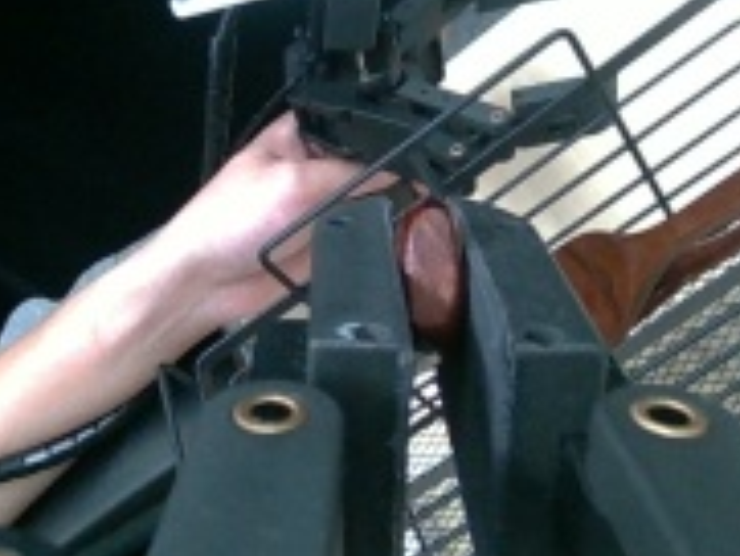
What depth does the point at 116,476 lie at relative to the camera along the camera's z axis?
1.337 feet

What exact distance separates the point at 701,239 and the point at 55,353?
0.28m

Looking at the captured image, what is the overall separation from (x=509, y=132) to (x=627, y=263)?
81mm

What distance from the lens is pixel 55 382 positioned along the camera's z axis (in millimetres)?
393

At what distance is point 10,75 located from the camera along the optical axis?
43.82 inches

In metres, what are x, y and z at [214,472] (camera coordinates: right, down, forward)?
(-0.011, 0.014, 0.065)

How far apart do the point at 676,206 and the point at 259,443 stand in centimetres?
34.0

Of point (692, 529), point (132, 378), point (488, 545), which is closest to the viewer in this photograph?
point (692, 529)

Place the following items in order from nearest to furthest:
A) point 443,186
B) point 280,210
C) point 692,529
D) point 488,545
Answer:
point 692,529, point 488,545, point 443,186, point 280,210

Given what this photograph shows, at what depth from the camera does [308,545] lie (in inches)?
2.29

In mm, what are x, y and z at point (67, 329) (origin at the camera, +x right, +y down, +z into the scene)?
(-135, 23, 393)

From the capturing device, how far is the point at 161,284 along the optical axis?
381 mm

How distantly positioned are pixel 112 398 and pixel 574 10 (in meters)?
0.30

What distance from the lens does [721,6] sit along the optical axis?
0.41 meters

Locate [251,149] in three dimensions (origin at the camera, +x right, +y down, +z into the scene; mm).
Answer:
(-52, -57, 385)

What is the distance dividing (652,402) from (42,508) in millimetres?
400

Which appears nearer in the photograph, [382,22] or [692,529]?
[692,529]

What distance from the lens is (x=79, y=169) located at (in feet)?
4.10

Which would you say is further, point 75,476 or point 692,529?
point 75,476

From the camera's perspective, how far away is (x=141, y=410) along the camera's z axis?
0.42 meters

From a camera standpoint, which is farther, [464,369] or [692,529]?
[464,369]

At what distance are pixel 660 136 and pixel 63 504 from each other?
319mm

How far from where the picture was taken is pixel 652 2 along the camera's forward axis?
439mm
